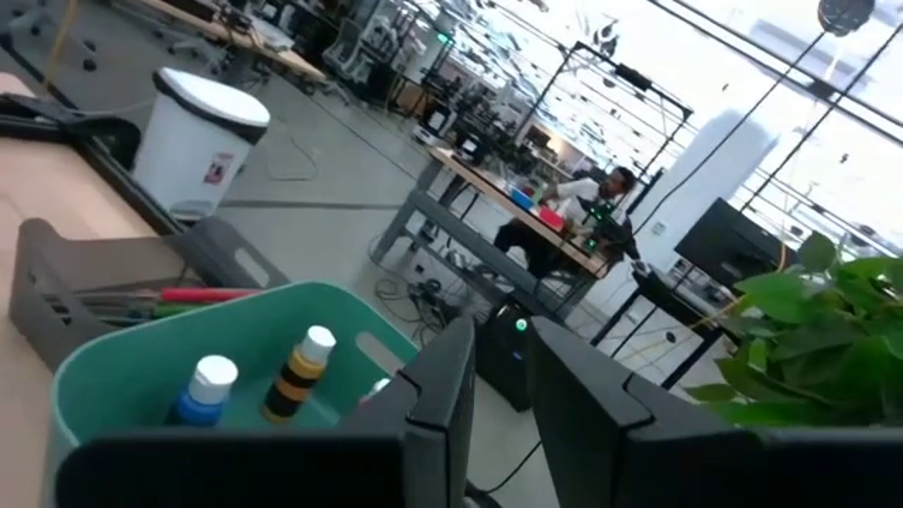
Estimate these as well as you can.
In terms of horizontal position, does the gripper sit left of the white cap at x=215, y=376?

No.

Left or right: which lateral move takes the gripper away from the teal bin at x=120, y=380?

Right.

With a forward move of 10 in, do the fingertips end up beyond where they'd be level with the teal bin at x=120, y=380?

Yes.

Would going 3 in forward leave the gripper's fingertips short of the white cap at x=215, y=376?

Yes.

